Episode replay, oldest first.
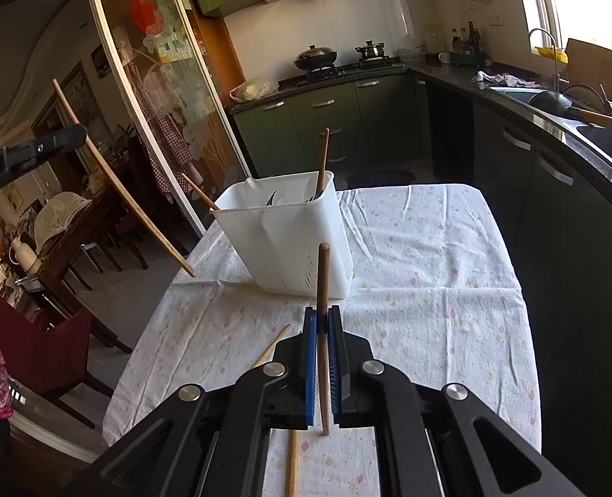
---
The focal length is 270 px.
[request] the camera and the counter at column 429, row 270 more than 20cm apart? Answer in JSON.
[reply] {"estimate": true}
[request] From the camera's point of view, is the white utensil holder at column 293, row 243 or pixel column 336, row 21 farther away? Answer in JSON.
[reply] {"estimate": "pixel column 336, row 21"}
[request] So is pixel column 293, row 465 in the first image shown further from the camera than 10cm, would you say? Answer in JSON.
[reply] {"estimate": true}
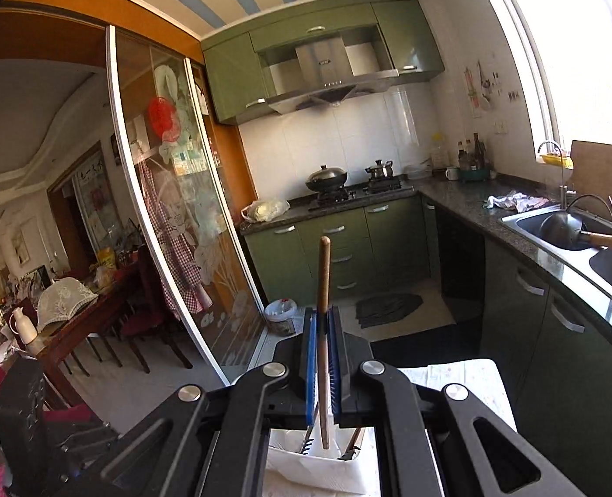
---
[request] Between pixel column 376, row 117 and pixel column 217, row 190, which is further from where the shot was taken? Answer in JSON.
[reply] {"estimate": "pixel column 376, row 117"}
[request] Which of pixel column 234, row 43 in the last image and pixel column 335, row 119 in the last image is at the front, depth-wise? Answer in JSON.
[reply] {"estimate": "pixel column 234, row 43 in the last image"}
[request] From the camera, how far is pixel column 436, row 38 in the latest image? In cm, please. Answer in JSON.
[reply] {"estimate_cm": 138.5}
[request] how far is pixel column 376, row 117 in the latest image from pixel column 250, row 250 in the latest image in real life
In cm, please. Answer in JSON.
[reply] {"estimate_cm": 151.8}
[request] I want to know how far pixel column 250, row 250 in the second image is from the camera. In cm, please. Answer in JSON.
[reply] {"estimate_cm": 197.0}
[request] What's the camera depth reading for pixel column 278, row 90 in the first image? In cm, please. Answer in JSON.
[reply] {"estimate_cm": 174.0}
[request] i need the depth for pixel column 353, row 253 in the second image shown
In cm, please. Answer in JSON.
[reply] {"estimate_cm": 189.8}
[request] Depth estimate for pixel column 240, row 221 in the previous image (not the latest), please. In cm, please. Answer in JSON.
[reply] {"estimate_cm": 29.8}
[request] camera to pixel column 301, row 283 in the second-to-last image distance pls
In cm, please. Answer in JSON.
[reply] {"estimate_cm": 35.1}
